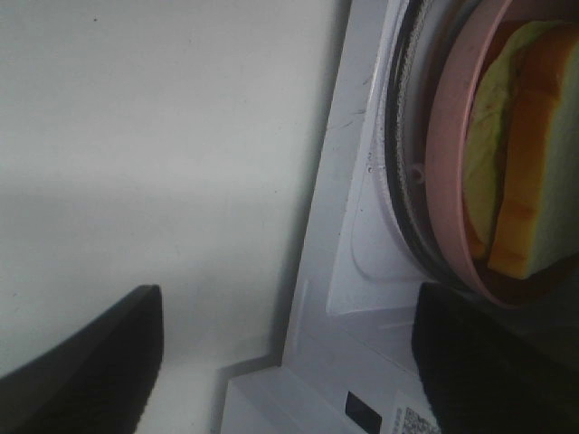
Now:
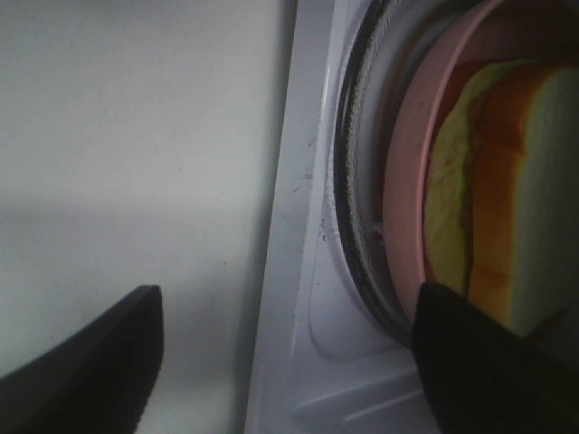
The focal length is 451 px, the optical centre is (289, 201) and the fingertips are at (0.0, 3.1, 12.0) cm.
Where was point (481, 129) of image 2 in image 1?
[521, 78]
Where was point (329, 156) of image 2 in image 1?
[381, 96]
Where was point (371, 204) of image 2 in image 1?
[413, 146]
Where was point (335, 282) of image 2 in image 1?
[376, 211]
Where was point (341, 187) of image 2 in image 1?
[391, 123]
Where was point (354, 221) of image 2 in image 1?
[398, 156]
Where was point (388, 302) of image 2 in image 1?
[423, 236]
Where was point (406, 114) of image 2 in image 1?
[456, 57]
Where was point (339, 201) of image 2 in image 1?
[388, 135]
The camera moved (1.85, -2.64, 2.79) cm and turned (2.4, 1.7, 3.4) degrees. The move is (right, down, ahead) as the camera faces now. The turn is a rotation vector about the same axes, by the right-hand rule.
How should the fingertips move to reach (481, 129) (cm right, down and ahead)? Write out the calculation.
Same point in image 1: (521, 78)
Lens distortion: small
With the camera's turn undone = (521, 78) rotated by (-2.4, -1.7, -3.4) degrees = (495, 87)
Shift in y = 87 − 129 = -42 px
Pixels from centre = 87 − 201 = -114 px
Depth = (focal length × move down − pixels from centre × move ahead) / shift = (451 × (-2.64) − (-114) × 2.79) / (-42) = (-1190.64 − (-318.06)) / (-42) = -872.58 / (-42) = 20.8 cm
Right of the camera = (x − centre x) × depth / focal length = (481 − 289) × 20.8 / 451 = 8.9 cm
Down from the camera = (y − centre y) × depth / focal length = (129 − 201) × 20.8 / 451 = -3.3 cm
Offset = (right, down, depth) − fingertips = (8.9, -3.3, 20.8) − (0.0, 3.1, 12.0) = (8.9, -6.4, 8.8) cm
Between the fingers? no
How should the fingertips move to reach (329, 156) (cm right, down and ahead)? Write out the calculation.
Same point in image 1: (381, 96)
Lens distortion: small
With the camera's turn undone = (381, 96) rotated by (-2.4, -1.7, -3.4) degrees = (361, 111)
Shift in y = 111 − 156 = -45 px
Pixels from centre = 111 − 201 = -90 px
Depth = (focal length × move down − pixels from centre × move ahead) / shift = (451 × (-2.64) − (-90) × 2.79) / (-45) = (-1190.64 − (-251.1)) / (-45) = -939.54 / (-45) = 20.9 cm
Right of the camera = (x − centre x) × depth / focal length = (329 − 289) × 20.9 / 451 = 1.9 cm
Down from the camera = (y − centre y) × depth / focal length = (156 − 201) × 20.9 / 451 = -2.1 cm
Offset = (right, down, depth) − fingertips = (1.9, -2.1, 20.9) − (0.0, 3.1, 12.0) = (1.9, -5.2, 8.9) cm
Between the fingers? no
